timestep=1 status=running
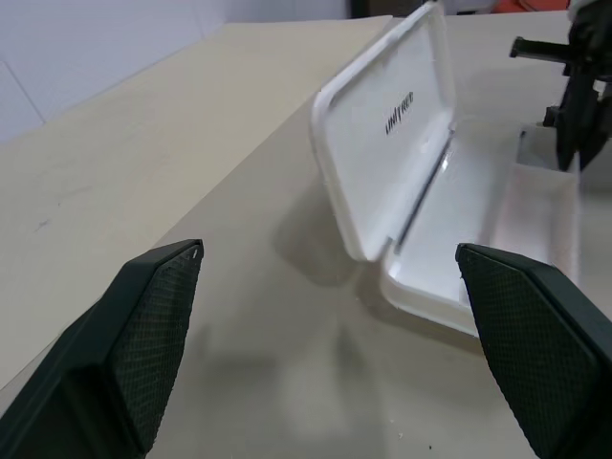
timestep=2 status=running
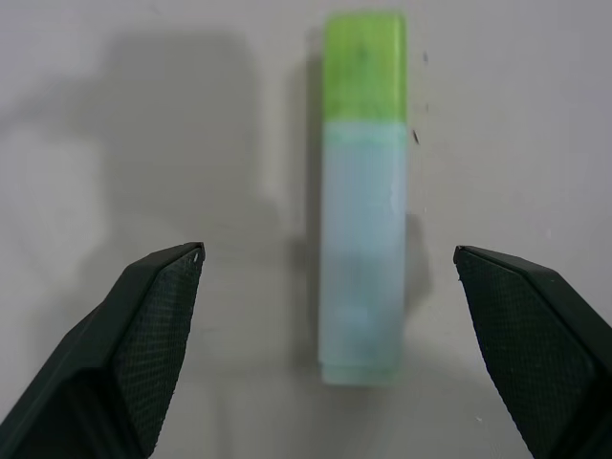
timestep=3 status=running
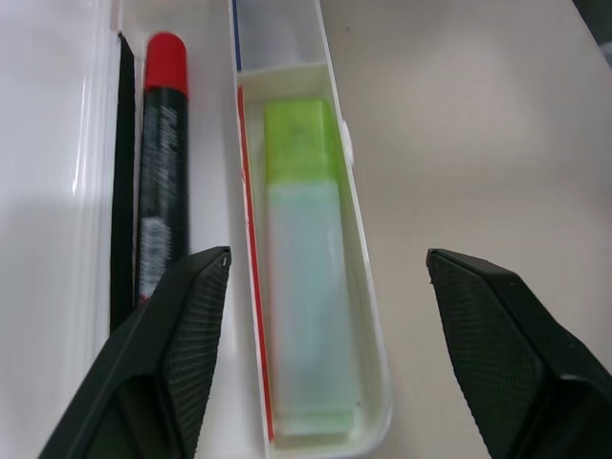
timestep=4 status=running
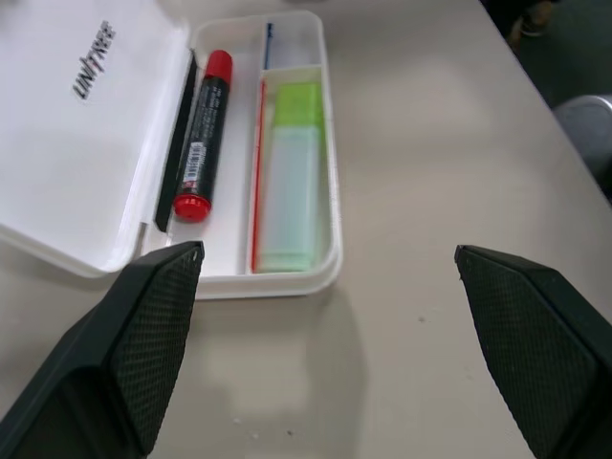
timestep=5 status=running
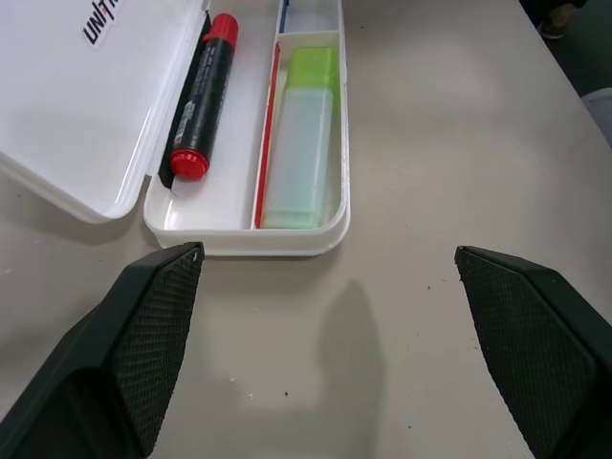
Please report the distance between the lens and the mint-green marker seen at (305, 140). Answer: Approx. 180 mm.
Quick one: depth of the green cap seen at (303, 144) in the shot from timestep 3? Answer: Approx. 132 mm.
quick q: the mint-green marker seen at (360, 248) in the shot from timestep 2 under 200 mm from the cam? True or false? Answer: True.
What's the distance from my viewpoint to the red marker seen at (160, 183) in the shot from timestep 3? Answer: Approx. 127 mm.
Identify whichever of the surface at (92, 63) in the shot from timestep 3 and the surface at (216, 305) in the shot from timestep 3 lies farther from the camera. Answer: The surface at (92, 63) in the shot from timestep 3.
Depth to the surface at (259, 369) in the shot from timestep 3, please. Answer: Approx. 112 mm.
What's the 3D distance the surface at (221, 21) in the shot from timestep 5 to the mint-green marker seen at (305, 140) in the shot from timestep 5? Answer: Approx. 109 mm.
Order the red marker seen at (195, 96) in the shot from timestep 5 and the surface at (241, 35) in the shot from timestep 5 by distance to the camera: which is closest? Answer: The red marker seen at (195, 96) in the shot from timestep 5.
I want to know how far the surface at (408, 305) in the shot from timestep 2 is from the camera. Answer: Approx. 123 mm.
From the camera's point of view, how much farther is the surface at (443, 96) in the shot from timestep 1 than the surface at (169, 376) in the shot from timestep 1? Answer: Approx. 240 mm.
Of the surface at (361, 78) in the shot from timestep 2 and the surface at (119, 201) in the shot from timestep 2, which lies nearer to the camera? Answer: The surface at (361, 78) in the shot from timestep 2.
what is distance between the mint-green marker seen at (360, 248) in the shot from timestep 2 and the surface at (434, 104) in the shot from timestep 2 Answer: Approx. 57 mm.
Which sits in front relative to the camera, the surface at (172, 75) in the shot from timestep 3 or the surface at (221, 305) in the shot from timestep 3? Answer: The surface at (221, 305) in the shot from timestep 3.
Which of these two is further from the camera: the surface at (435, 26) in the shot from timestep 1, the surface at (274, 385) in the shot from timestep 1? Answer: The surface at (435, 26) in the shot from timestep 1.
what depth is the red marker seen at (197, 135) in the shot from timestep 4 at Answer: Approx. 201 mm.
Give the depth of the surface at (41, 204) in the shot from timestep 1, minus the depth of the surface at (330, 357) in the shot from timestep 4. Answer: 257 mm.
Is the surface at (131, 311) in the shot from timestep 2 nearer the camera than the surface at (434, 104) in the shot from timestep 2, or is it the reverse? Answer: The surface at (131, 311) in the shot from timestep 2.
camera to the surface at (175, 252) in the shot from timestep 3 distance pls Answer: Approx. 122 mm.
